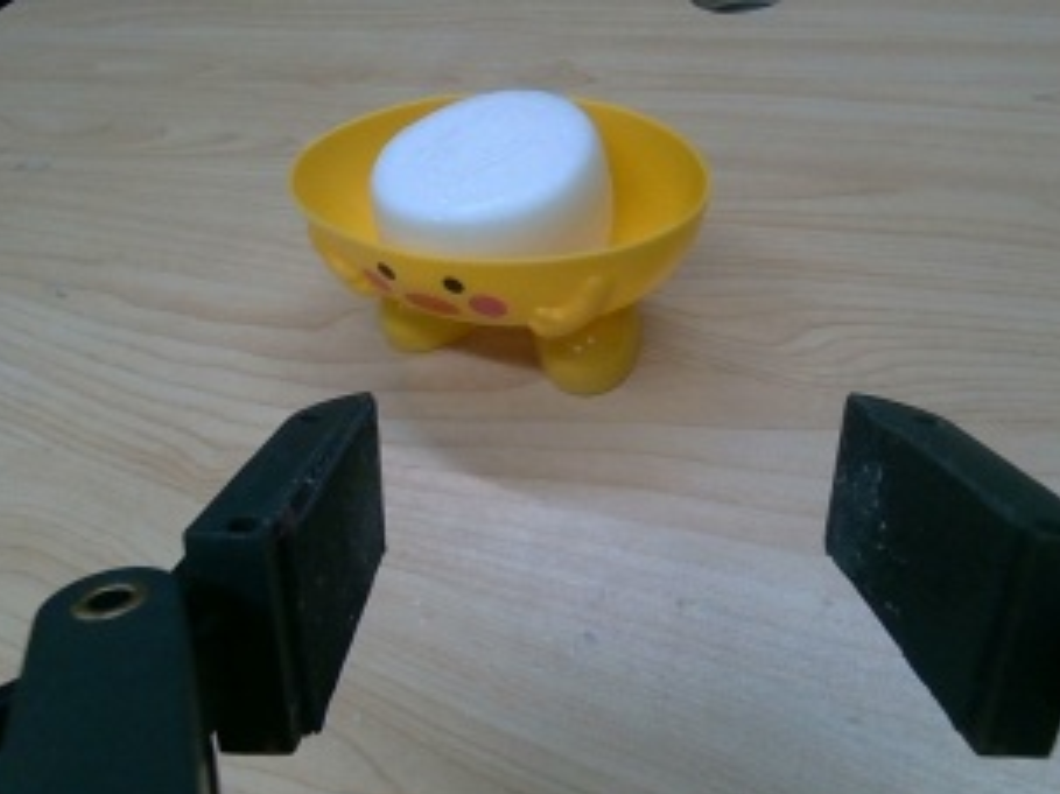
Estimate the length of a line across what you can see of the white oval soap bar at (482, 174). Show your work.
Actual span ~ 6.2 cm
Edges: (372, 174), (606, 174)
Apparent span = 606 - 372 = 234 px
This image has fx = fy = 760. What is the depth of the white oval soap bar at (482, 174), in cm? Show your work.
Distance = focal length * actual span / apparent span = 760 * 6.2 / 234 = 20.1 cm
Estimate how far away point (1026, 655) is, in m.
0.07
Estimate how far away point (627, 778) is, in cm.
15.8
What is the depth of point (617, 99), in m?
0.33
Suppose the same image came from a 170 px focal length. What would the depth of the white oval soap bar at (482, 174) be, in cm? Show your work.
Distance = focal length * actual span / apparent span = 170 * 6.2 / 234 = 4.5 cm
